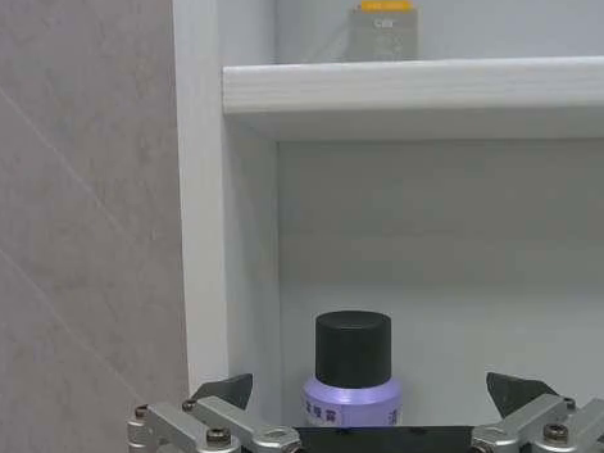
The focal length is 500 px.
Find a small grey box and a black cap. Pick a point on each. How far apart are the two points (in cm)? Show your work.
Small grey box: pixel (382, 36), depth ~ 23.0 cm
Black cap: pixel (354, 340), depth ~ 21.5 cm
Difference in the image plane ~ 13.8 cm
Depth difference = 23.0 - 21.5 = 1.5 cm
Straight-line distance = sqrt(difference in the image plane**2 + depth difference**2) = sqrt(13.8**2 + 1.5**2) = 13.9 cm
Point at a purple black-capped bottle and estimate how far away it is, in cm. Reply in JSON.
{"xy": [354, 392], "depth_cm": 21.5}
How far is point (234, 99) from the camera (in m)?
0.187
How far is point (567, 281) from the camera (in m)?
0.279
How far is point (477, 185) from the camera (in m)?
0.278
